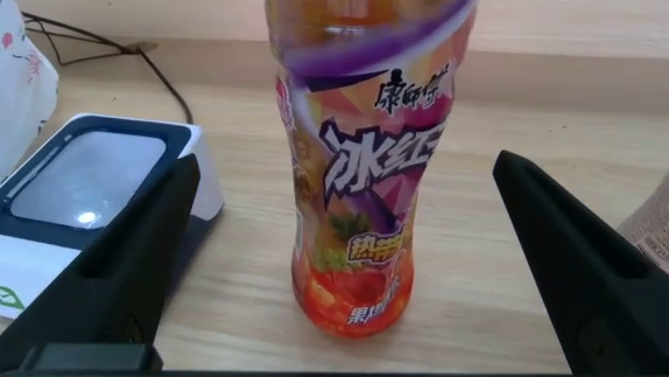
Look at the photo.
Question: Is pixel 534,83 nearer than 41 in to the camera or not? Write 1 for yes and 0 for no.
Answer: 1

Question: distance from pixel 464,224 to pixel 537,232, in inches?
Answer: 6.9

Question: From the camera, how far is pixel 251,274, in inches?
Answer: 9.5

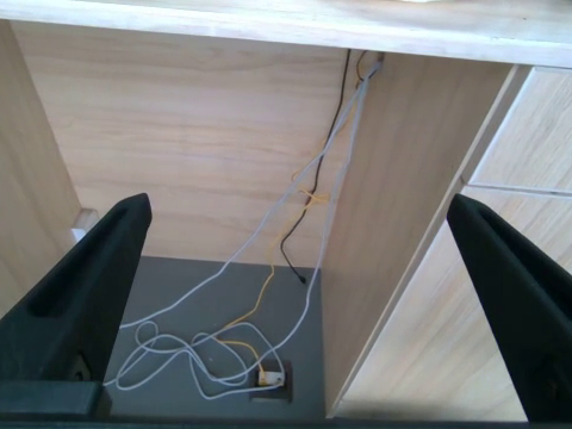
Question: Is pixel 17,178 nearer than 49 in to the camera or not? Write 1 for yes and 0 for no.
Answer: 1

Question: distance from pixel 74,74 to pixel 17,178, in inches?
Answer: 10.3

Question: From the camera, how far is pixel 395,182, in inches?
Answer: 25.0

